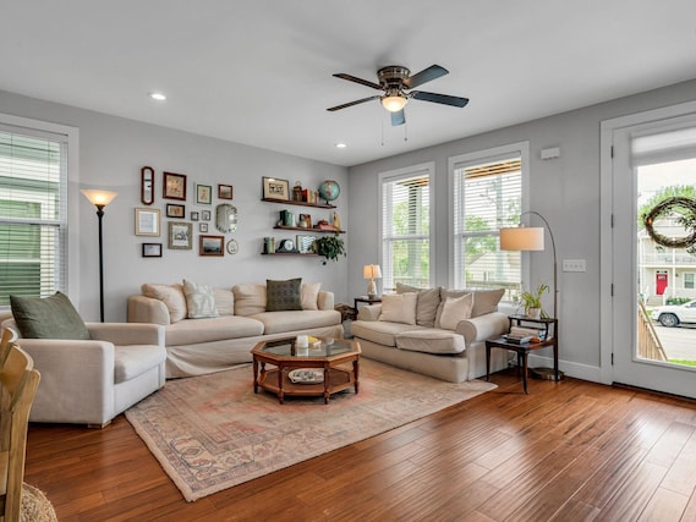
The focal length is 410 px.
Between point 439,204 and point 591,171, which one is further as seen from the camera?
point 439,204

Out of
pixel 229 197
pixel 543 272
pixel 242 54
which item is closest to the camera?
pixel 242 54

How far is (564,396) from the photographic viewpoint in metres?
3.55

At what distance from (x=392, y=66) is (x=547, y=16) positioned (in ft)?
3.59

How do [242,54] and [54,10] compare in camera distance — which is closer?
[54,10]

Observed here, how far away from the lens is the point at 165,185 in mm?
4858

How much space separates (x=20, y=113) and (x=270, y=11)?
9.80ft

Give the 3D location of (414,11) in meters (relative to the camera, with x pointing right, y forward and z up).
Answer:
(0.41, 2.52, 1.53)

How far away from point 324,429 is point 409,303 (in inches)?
91.0

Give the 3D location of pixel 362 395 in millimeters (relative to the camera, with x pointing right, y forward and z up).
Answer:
(126, 3493, -1141)

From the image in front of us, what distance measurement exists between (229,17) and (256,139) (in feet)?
8.94

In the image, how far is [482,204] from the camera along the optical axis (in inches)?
196

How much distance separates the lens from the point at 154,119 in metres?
4.57

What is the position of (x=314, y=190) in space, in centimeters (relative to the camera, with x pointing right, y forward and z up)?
(-50, 632, 109)

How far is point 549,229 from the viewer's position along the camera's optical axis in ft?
14.2

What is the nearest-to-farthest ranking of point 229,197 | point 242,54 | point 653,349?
point 242,54 < point 653,349 < point 229,197

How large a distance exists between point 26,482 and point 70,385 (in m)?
0.77

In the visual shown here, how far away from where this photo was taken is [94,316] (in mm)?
4373

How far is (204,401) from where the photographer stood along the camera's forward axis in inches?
133

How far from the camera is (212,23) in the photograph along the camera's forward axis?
267 centimetres

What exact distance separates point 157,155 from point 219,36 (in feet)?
7.92

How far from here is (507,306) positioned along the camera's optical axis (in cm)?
470

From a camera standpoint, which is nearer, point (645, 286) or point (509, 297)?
point (645, 286)
